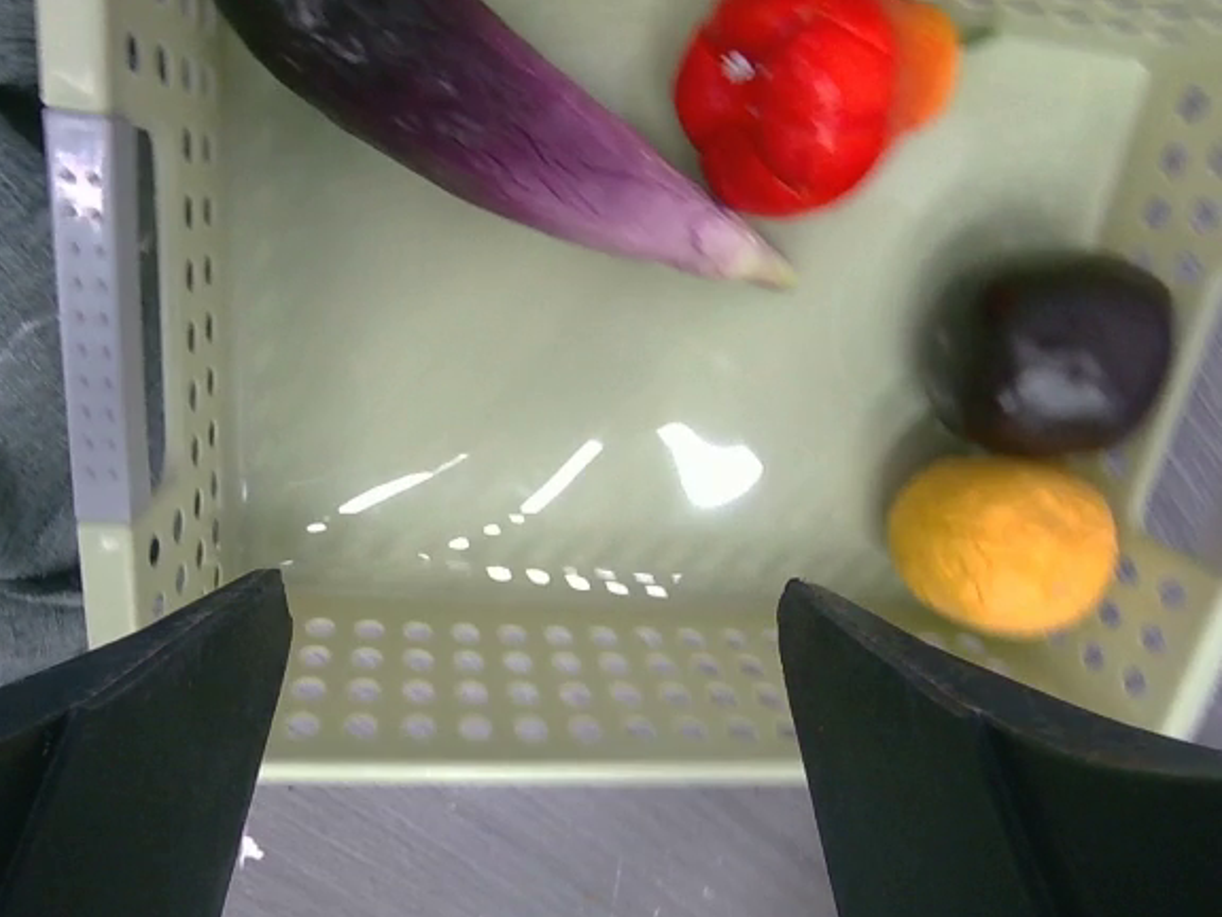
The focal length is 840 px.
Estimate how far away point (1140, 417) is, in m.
0.234
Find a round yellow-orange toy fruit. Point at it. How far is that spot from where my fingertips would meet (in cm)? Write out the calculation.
Where the fingertips would meet: pixel (531, 595), depth ≈ 14.9 cm
Round yellow-orange toy fruit: pixel (1002, 544), depth ≈ 24.0 cm
Ahead = object depth - fingertip depth = 24.0 - 14.9 = 9.1 cm
Right of the fingertips ≈ 13.5 cm
Down from the fingertips ≈ -0.4 cm
Distance = sqrt(ahead^2 + right^2 + down^2) = sqrt(9.1^2 + 13.5^2 + (-0.4)^2) = 16.3 cm
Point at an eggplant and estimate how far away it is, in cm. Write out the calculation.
Location: (419, 71)
Edges: (465, 197), (547, 61)
Size in pixels = sqrt((547 - 465)^2 + (197 - 61)^2) = 159 px
Real size ≈ 3.7 cm
Distance = focal length * real size / size in pixels = 840 * 3.7 / 159 = 19.5 cm
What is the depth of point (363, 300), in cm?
24.3
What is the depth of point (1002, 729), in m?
0.082
